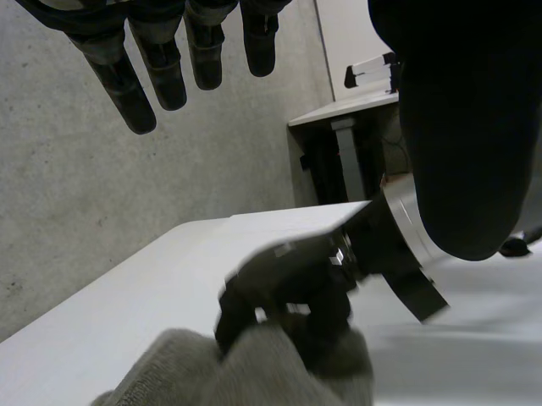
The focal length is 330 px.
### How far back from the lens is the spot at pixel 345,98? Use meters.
2.550

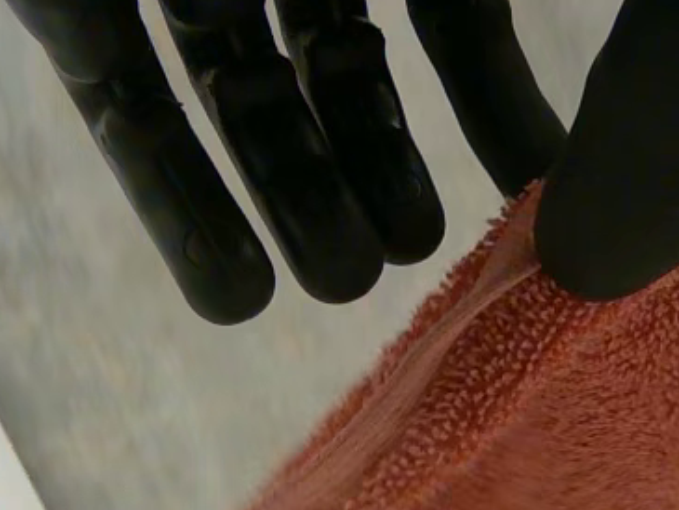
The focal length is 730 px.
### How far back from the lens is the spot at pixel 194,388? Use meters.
0.673

